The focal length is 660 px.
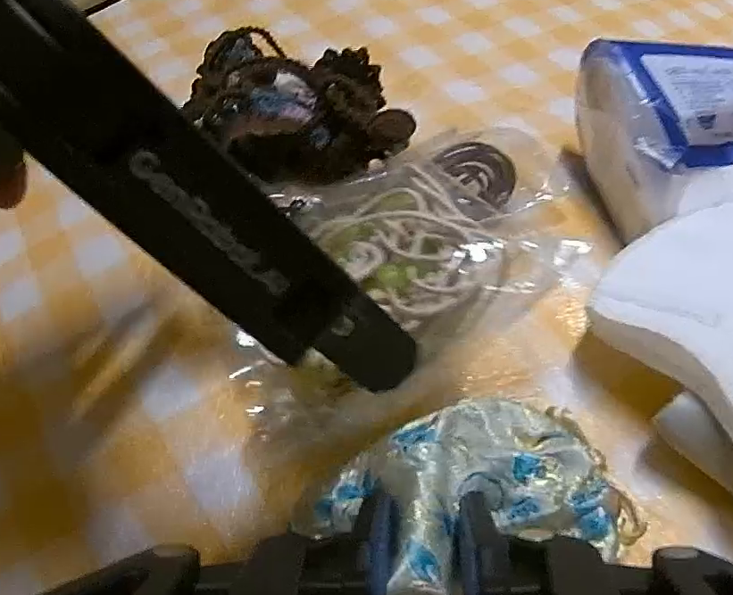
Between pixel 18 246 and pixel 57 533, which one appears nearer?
pixel 57 533

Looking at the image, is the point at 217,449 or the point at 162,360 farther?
the point at 162,360

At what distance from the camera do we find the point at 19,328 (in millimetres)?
247

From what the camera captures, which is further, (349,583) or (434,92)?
(434,92)

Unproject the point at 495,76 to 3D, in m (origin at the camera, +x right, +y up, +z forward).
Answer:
(0.069, 0.123, 0.348)

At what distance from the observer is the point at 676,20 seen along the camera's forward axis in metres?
0.397

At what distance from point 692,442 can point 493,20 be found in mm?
296

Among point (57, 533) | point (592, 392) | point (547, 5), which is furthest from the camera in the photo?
point (547, 5)

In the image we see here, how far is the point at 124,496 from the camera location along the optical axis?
7.99 inches

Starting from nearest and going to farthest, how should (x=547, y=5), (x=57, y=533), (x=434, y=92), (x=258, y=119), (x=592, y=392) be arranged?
(x=57, y=533) < (x=592, y=392) < (x=258, y=119) < (x=434, y=92) < (x=547, y=5)

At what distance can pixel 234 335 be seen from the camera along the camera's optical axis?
9.50 inches

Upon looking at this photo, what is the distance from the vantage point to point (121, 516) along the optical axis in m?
0.199

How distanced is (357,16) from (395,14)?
0.024 meters

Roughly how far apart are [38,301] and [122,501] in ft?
0.336

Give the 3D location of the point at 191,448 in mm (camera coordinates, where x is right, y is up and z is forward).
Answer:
(-59, -50, 214)

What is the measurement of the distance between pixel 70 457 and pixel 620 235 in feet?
0.776

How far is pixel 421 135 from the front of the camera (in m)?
0.313

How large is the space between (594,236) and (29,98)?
23.5cm

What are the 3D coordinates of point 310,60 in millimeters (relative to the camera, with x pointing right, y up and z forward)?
(-33, 134, 359)

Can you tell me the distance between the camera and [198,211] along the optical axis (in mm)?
107

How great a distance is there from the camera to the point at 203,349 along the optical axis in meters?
0.238

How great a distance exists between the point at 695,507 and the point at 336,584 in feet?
0.519

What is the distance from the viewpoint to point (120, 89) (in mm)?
92
